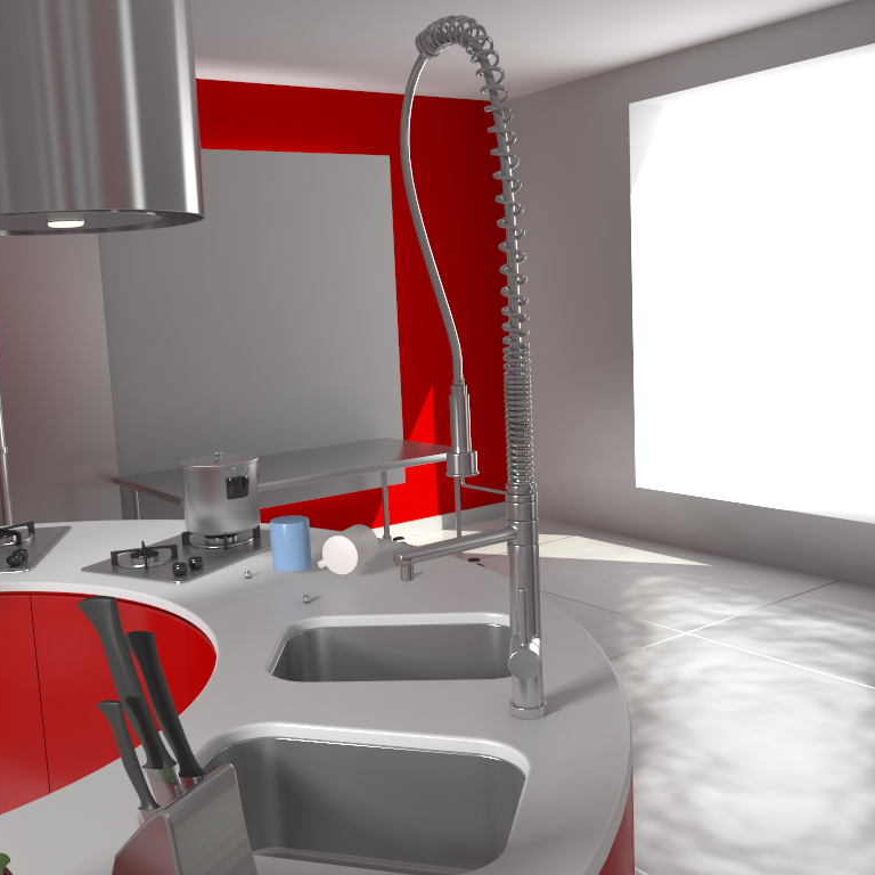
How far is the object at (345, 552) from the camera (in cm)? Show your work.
Endpoints: (319, 565), (375, 534)
Actual span: about 13.1 cm
Span in pixels = sqrt((375 - 319)^2 + (565 - 534)^2) = 64 px
Focal length: about 1010 px
Depth = focal length * actual span / span in pixels = 1010 * 13.1 / 64 = 206.7 cm
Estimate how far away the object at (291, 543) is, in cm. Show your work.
Endpoints: (290, 515), (290, 571)
Actual span: about 11.6 cm
Span in pixels = 571 - 515 = 56 px
Depth = focal length * actual span / span in pixels = 1010 * 11.6 / 56 = 209.2 cm
